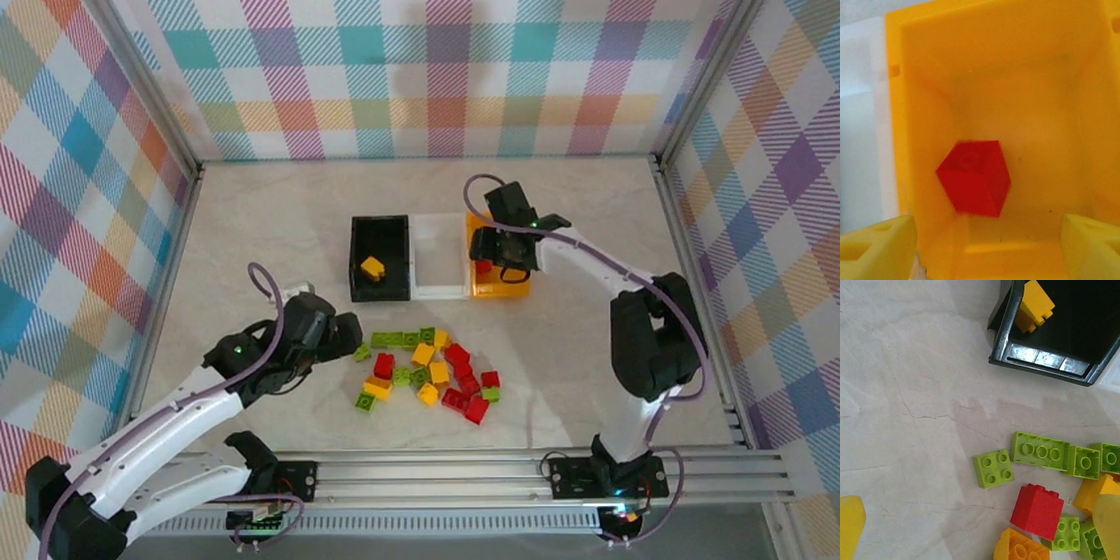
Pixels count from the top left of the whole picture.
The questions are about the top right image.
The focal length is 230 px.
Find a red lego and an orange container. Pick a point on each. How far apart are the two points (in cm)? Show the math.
Red lego: at (973, 177), depth ≈ 13.2 cm
Orange container: at (1021, 87), depth ≈ 18.3 cm
Offset across the image ≈ 7.3 cm
Depth offset = 18.3 - 13.2 = 5.1 cm
Straight-line distance = √(offset across the image² + depth offset²) = √(7.3² + 5.1²) = 8.9 cm
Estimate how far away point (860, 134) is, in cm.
21.3
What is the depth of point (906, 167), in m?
0.116
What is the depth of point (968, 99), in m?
0.191
